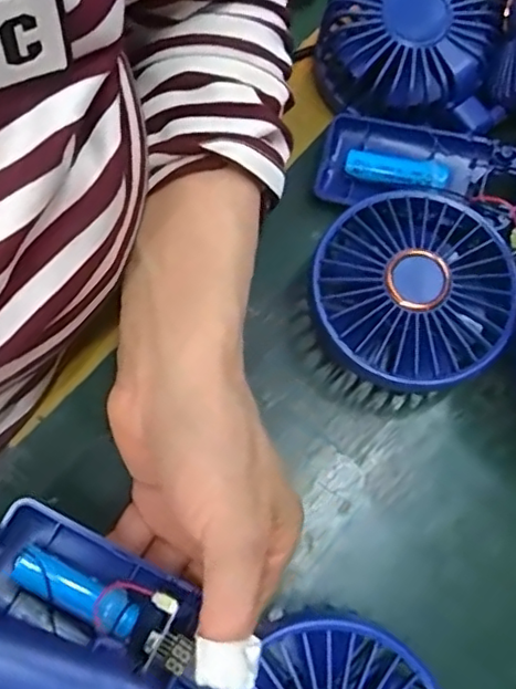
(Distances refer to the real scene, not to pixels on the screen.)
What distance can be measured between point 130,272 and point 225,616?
4.97 inches

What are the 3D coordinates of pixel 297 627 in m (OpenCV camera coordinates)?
(0.014, 0.098, 0.223)

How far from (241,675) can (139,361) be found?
0.357ft

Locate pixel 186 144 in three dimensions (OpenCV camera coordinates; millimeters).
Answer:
(-28, -77, 243)

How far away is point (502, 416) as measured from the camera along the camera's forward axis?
0.296 metres

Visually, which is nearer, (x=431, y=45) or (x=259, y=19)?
(x=259, y=19)

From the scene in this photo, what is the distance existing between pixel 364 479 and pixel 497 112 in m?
0.190

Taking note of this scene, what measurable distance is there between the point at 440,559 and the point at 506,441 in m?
0.063

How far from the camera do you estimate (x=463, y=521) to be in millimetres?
280

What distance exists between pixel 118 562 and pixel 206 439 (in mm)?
70

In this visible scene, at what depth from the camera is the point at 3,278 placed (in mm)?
182

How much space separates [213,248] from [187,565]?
124mm

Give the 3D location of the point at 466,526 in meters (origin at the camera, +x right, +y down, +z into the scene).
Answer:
(0.091, 0.079, 0.279)

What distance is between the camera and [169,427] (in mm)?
209

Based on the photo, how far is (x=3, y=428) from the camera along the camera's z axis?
0.919 feet

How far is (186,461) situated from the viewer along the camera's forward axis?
20.6 cm

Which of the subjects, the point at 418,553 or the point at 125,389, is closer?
the point at 125,389

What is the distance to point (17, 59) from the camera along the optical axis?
156mm

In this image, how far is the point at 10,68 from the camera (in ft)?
0.515

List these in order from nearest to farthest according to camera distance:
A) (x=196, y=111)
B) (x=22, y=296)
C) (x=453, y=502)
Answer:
1. (x=22, y=296)
2. (x=196, y=111)
3. (x=453, y=502)

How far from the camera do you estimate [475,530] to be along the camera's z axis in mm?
278

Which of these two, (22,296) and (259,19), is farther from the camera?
(259,19)

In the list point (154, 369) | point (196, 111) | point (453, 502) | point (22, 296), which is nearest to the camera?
point (22, 296)
